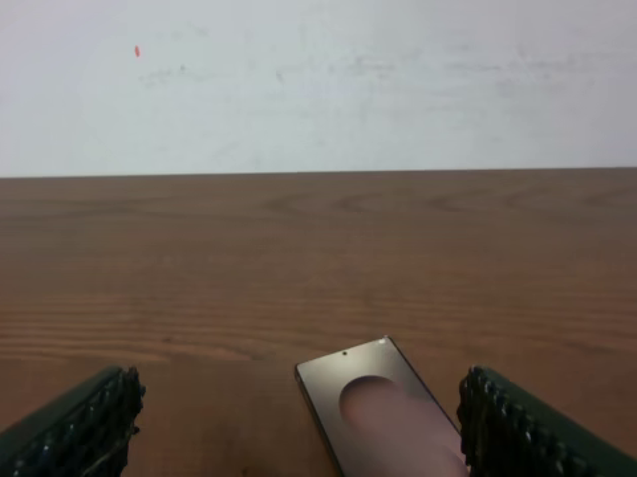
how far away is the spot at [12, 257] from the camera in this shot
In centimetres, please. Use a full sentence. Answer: The camera sees the spot at [12, 257] at a depth of 42.3 centimetres.
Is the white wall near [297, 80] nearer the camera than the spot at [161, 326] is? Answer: No.
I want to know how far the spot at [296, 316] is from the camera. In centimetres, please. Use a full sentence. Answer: Along the camera's viewing axis, the spot at [296, 316] is 35.3 centimetres out.
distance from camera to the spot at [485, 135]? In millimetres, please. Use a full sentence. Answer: Measured from the camera, the spot at [485, 135] is 609 millimetres away.
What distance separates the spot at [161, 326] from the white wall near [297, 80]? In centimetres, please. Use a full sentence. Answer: Going straight from the spot at [161, 326] to the white wall near [297, 80] covers 36.3 centimetres.
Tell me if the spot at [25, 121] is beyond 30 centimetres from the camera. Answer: Yes.
